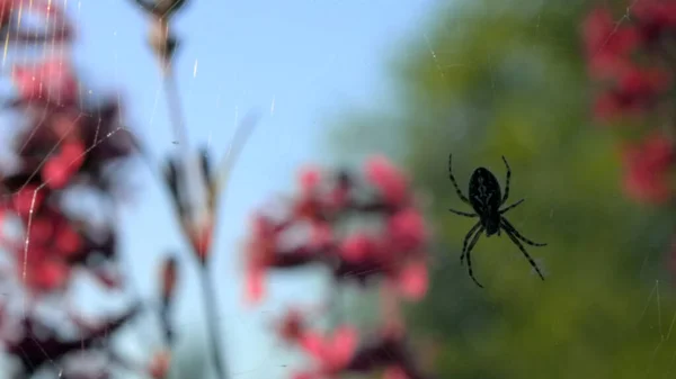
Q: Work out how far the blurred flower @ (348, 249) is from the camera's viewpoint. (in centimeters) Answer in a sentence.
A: I'd estimate 50.0 centimetres.
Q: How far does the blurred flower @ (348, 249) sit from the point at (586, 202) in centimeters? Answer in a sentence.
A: It's about 20.2 centimetres.
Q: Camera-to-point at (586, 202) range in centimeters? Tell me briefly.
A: Roughly 67.1 centimetres from the viewpoint.
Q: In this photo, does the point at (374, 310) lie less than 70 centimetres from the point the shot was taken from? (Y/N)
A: Y
